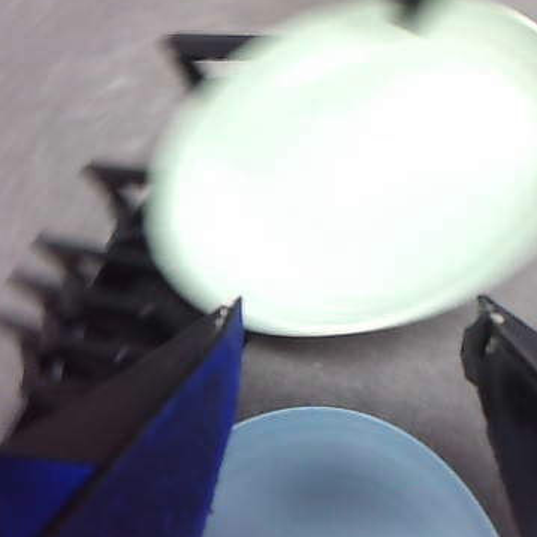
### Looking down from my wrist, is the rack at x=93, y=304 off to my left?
yes

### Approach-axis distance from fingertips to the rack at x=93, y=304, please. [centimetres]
18.7 centimetres

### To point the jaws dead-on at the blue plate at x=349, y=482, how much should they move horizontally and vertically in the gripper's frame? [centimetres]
0.4 centimetres to the left and 17.1 centimetres down

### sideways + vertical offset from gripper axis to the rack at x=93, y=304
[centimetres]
13.4 centimetres to the left and 10.7 centimetres down

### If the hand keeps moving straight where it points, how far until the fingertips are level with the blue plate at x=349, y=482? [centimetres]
13.5 centimetres

